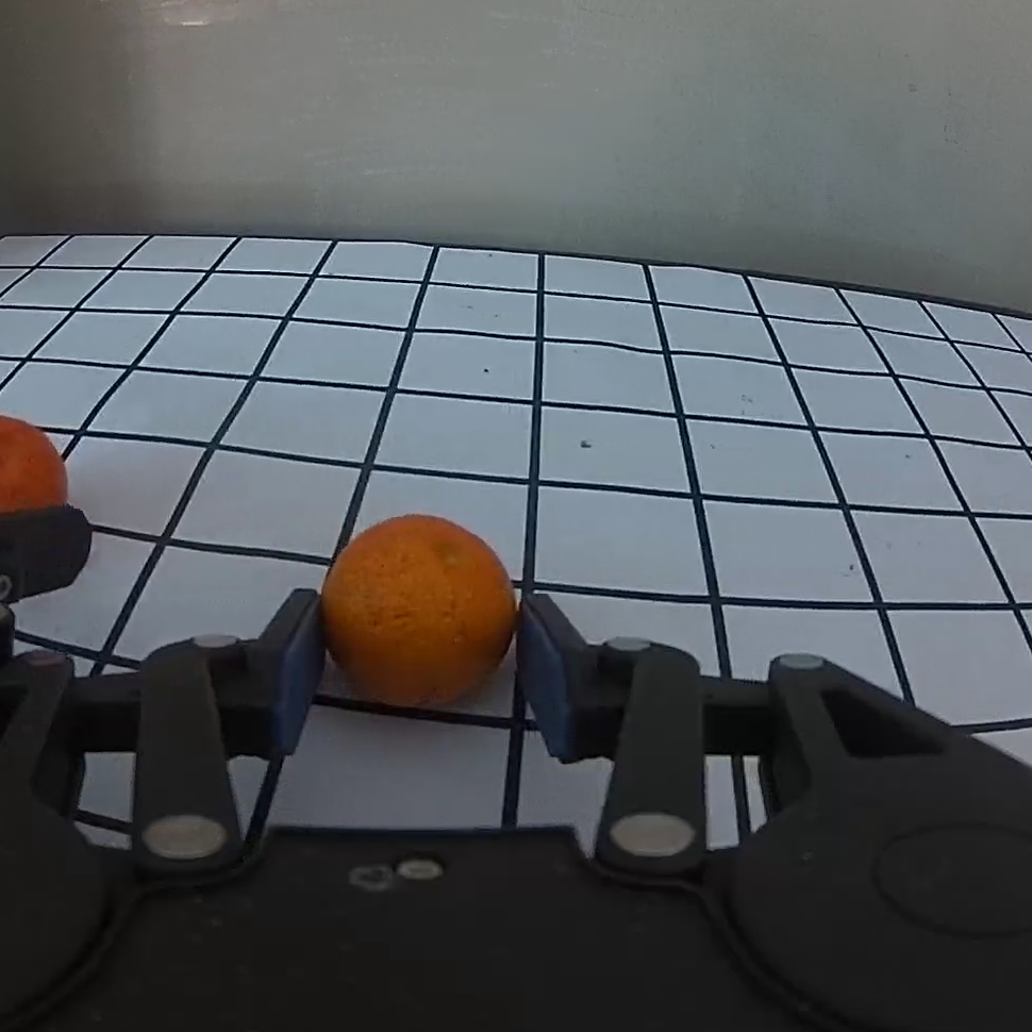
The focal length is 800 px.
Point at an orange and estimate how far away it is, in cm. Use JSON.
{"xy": [419, 604], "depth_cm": 13.0}
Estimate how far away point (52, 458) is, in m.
0.194
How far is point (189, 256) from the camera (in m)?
0.345
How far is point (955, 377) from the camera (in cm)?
26.9
